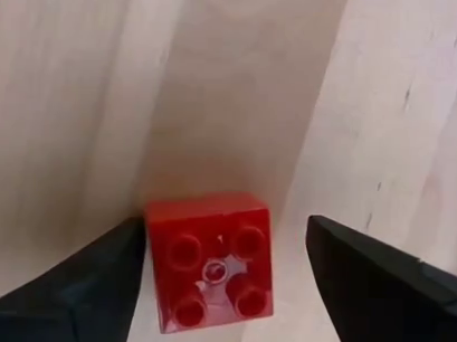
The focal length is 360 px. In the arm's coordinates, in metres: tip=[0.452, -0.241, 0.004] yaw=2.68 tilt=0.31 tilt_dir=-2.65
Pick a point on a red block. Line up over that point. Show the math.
Red block: at (210, 260)
Spot straight below the gripper: (221, 240)
Gap right in the image ~ -0.007 m
Gap up in the image ~ -0.002 m
Image right, in the arm's axes = (cos(yaw), sin(yaw)) = (cos(2.68), sin(2.68)) = (-0.895, 0.445)
Image up, in the arm's axes = (-sin(yaw), cos(yaw)) = (-0.445, -0.895)
Move = gap right * image right + gap up * image up = -0.007 * (-0.895, 0.445) + (-0.002) * (-0.445, -0.895) = (0.007, -0.001) m
New position = tip + move = (0.452, -0.241) + (0.007, -0.001) = (0.459, -0.242) m
Distance to move = sqrt(0.007**2 + (-0.001)**2) = 0.007 m
Lined up already (within 0.02 m)? 0.007 < 0.02, so yes
